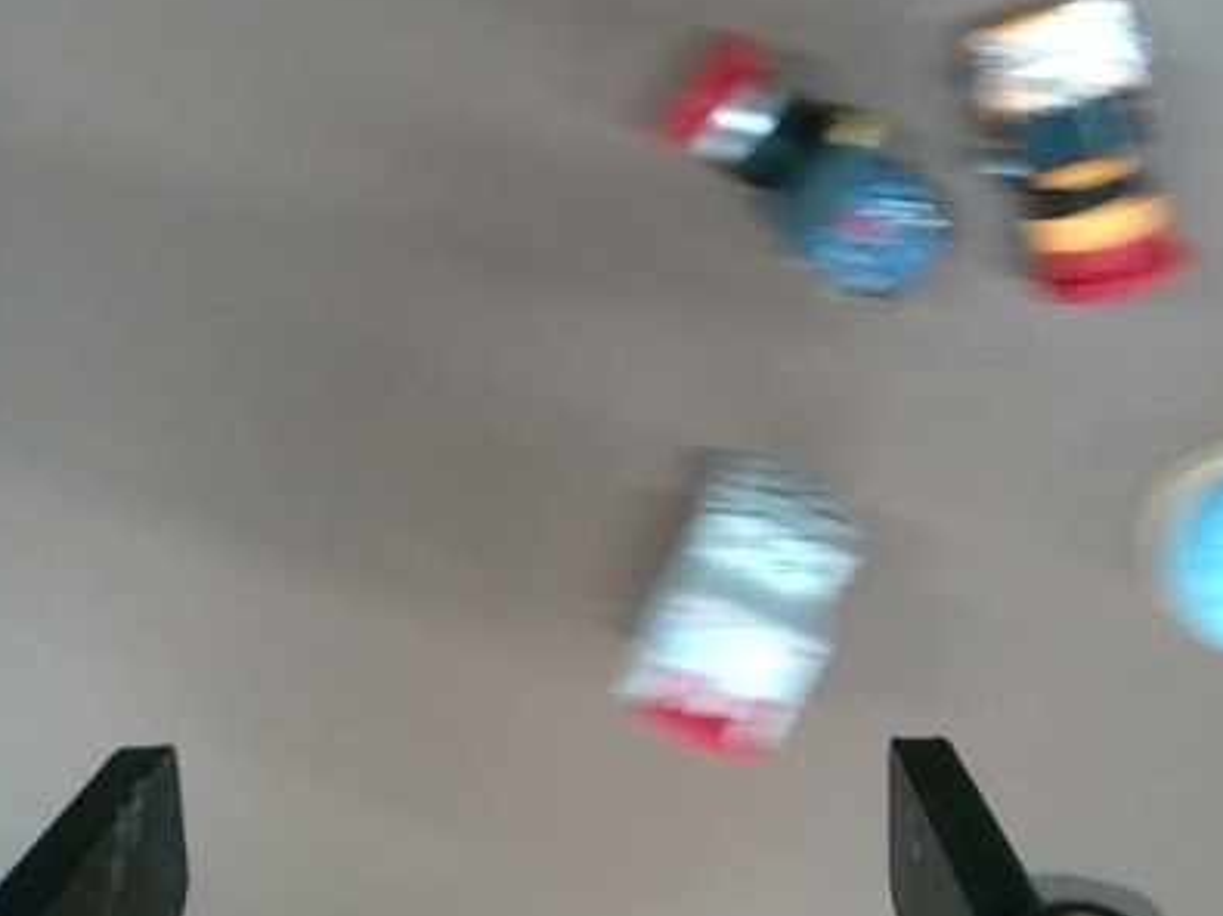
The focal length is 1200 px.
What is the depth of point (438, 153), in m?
0.37
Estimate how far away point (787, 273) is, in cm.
36.3
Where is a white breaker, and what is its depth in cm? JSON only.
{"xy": [747, 604], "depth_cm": 33.8}
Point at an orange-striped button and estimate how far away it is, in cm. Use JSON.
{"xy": [1072, 150], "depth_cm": 30.9}
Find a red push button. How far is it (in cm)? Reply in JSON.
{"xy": [809, 177], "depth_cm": 32.4}
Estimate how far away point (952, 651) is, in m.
0.40
